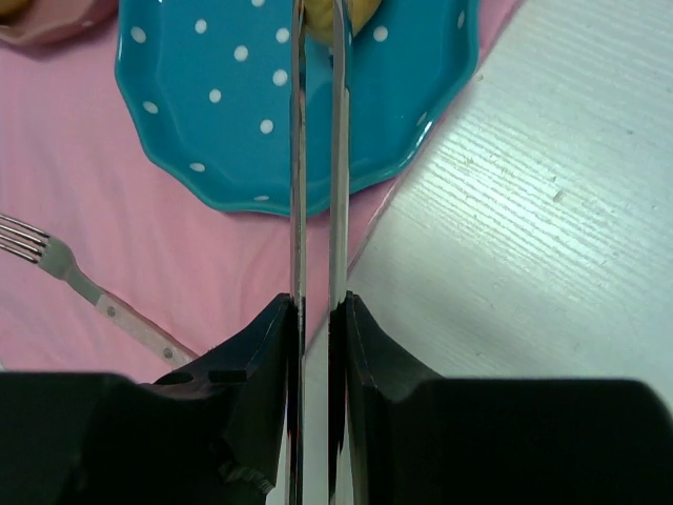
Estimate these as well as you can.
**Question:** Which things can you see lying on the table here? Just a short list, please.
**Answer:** Dotted plate, yellowish item, fork, pink cloth, pinkish dish

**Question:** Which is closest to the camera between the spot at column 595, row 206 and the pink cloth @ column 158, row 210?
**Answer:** The spot at column 595, row 206

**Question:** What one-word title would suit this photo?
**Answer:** Tableware

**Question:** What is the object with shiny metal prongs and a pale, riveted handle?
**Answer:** It is a fork.

